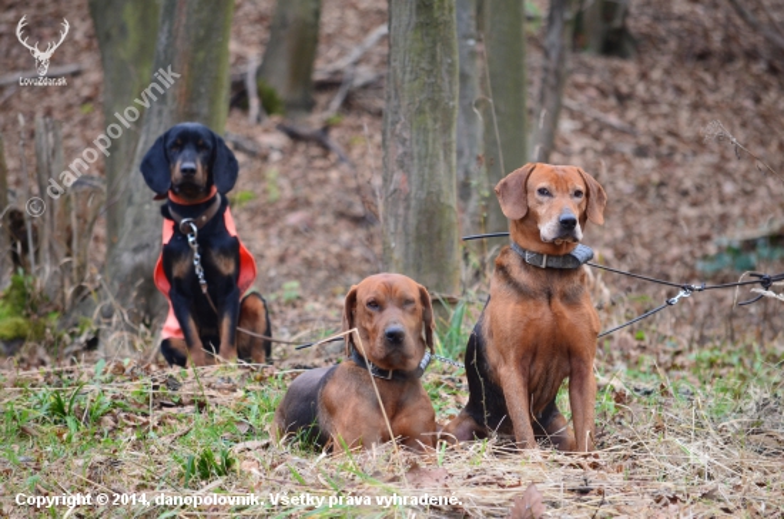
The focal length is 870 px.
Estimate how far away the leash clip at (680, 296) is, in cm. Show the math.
Edge pixels: (667, 303), (690, 290)
Physical size ≈ 17.5 cm
Size in the image = √((690 - 667)² + (303 - 290)²) = 26 px
Depth = focal length × physical size / size in the image = 870 × 17.5 / 26 = 585.6 cm
